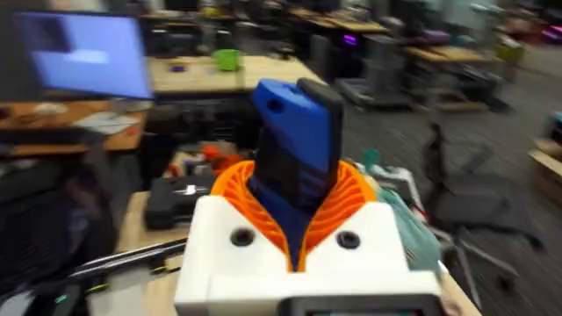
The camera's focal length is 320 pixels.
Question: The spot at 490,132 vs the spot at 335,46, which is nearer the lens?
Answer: spot at 490,132

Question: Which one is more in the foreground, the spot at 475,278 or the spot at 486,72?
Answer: spot at 475,278

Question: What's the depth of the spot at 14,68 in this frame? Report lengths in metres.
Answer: 2.49

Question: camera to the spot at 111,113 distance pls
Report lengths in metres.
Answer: 1.78

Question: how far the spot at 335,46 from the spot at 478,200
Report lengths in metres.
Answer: 3.99

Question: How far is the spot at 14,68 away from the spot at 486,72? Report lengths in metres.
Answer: 5.59

